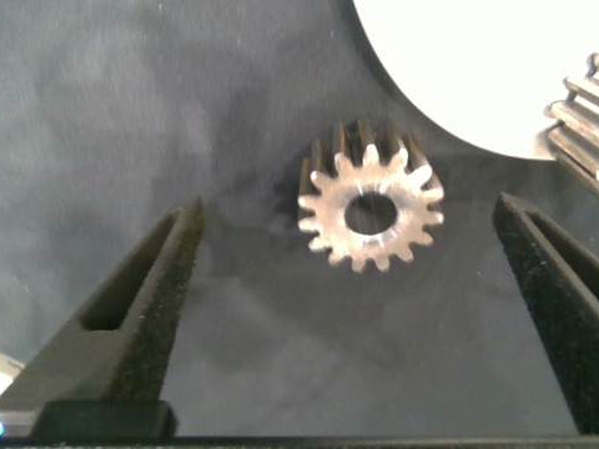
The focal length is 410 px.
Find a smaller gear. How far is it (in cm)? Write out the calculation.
Pixel: (353, 191)
Opposite edges: (300, 195), (443, 195)
Apparent size = 443 - 300 = 143 px
Real size ≈ 3.8 cm
Distance from the camera = focal length · real size / apparent size = 410 · 3.8 / 143 = 10.9 cm
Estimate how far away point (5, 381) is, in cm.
27.4
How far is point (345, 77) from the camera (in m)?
0.12
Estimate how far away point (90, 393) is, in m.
0.06
